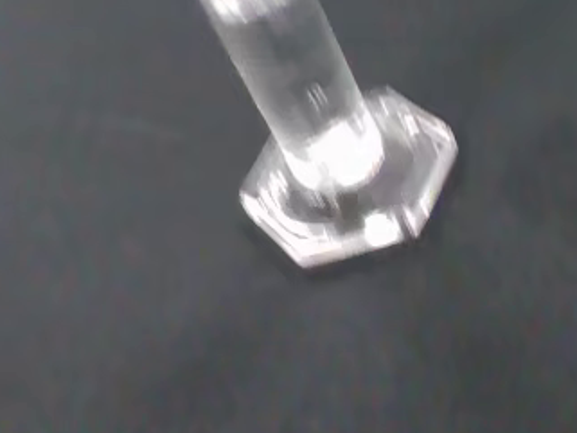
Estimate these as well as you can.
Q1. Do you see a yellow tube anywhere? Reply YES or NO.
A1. NO.

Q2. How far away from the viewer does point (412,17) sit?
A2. 35.2 cm.

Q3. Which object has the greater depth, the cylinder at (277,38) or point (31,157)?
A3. Point (31,157).

